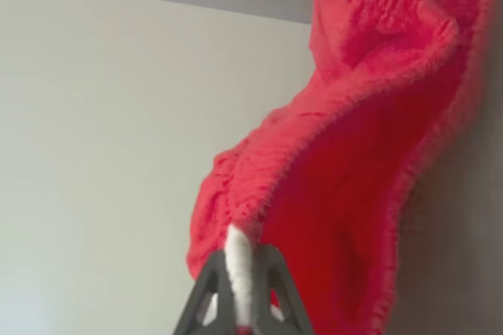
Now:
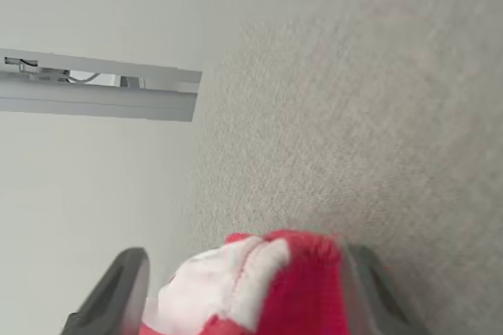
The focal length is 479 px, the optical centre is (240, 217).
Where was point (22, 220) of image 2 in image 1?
[121, 124]
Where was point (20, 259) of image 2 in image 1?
[116, 166]
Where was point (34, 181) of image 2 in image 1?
[137, 79]
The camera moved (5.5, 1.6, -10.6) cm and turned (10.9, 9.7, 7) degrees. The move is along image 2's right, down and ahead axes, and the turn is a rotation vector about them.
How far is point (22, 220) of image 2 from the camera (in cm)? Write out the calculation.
Match in image 1: (121, 124)
Lens distortion: small
Without the rotation = (121, 124) rotated by (-10.9, -9.7, -7) degrees = (27, 234)
Parallax in y = 234 − 220 = 14 px
Pixels from centre = 234 − 217 = 17 px
Depth = (focal length × move down − pixels from centre × move ahead) ÷ parallax = (479 × 1.6 − 17 × (-10.6)) ÷ 14 = (766.4 − (-180.2)) ÷ 14 = 946.6 ÷ 14 = 67.6 cm
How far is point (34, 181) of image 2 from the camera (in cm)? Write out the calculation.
Match in image 1: (137, 79)
Lens distortion: small
Without the rotation = (137, 79) rotated by (-10.9, -9.7, -7) degrees = (42, 188)
Parallax in x = 42 − 34 = 8 px, too small to triangulate
Depth by eye ≈ 65.2 cm
